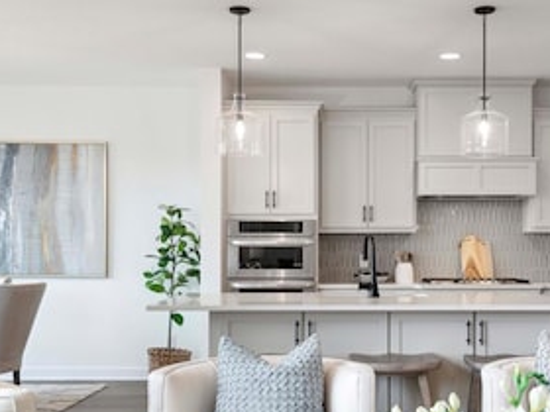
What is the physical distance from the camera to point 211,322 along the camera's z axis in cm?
407

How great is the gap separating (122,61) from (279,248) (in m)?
1.82

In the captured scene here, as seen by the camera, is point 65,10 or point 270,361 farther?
point 65,10

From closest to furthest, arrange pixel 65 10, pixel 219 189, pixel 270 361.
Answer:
pixel 270 361 < pixel 65 10 < pixel 219 189

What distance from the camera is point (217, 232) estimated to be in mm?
6019

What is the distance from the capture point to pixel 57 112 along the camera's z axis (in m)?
6.83

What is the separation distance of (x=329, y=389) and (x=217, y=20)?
112 inches

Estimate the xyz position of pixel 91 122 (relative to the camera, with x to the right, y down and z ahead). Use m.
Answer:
(-1.54, -0.69, 6.81)

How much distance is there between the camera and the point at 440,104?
6268 millimetres

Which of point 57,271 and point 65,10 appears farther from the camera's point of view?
point 57,271

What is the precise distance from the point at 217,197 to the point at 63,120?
5.60ft

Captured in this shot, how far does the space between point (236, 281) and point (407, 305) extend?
250 cm

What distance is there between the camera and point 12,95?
6828 millimetres

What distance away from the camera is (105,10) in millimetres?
4709

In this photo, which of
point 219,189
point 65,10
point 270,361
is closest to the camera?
point 270,361

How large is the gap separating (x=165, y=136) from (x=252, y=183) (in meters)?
0.96

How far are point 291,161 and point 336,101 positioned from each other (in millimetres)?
771

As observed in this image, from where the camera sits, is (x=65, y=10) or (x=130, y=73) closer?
(x=65, y=10)

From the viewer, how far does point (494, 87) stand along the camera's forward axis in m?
6.24

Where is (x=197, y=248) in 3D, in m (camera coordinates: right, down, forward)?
(-0.64, 0.36, 6.54)

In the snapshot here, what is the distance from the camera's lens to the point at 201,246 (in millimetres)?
6132

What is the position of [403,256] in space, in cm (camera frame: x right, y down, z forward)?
(111, 43, 661)

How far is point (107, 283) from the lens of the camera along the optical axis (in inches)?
264
